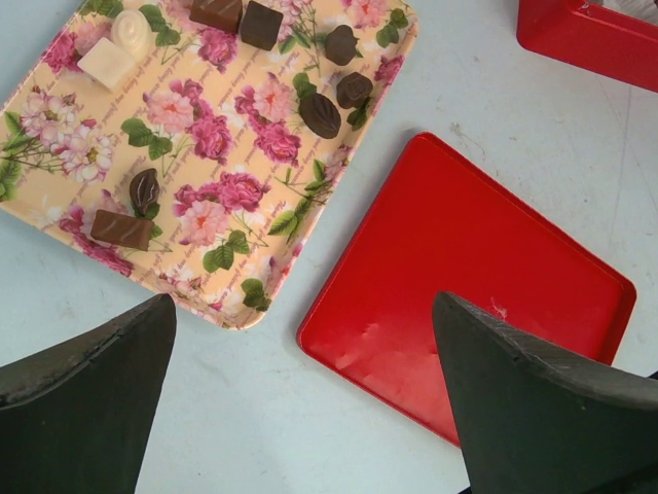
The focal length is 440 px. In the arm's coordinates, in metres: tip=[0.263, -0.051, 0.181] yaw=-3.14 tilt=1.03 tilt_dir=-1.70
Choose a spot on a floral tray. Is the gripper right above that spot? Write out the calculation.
Floral tray: pixel (198, 120)
Spot straight below the gripper: (255, 304)
Offset right in the image ≈ -0.043 m
Offset up in the image ≈ 0.132 m
Image right, in the arm's axes = (cos(yaw), sin(yaw)) = (cos(-3.14), sin(-3.14)) = (-1.000, -0.002)
Image up, in the arm's axes = (-sin(yaw), cos(yaw)) = (0.002, -1.000)
Move = offset right × image right + offset up × image up = -0.043 × (-1.000, -0.002) + 0.132 × (0.002, -1.000) = (0.043, -0.132) m
Goal = tip + move = (0.263, -0.051) + (0.043, -0.132) = (0.306, -0.183) m
Distance to move = √(0.043² + (-0.132)²) = 0.139 m
Lined up (within 0.02 m)? 0.139 ≥ 0.02, so no
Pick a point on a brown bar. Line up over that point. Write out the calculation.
Brown bar: pixel (122, 231)
Spot straight below the gripper: (255, 304)
Offset right in the image ≈ -0.089 m
Offset up in the image ≈ 0.048 m
Image right, in the arm's axes = (cos(yaw), sin(yaw)) = (cos(-3.14), sin(-3.14)) = (-1.000, -0.002)
Image up, in the arm's axes = (-sin(yaw), cos(yaw)) = (0.002, -1.000)
Move = offset right × image right + offset up × image up = -0.089 × (-1.000, -0.002) + 0.048 × (0.002, -1.000) = (0.089, -0.048) m
Goal = tip + move = (0.263, -0.051) + (0.089, -0.048) = (0.352, -0.099) m
Distance to move = √(0.089² + (-0.048)²) = 0.101 m
Lined up before moving (within 0.02 m)? 0.101 ≥ 0.02, so no
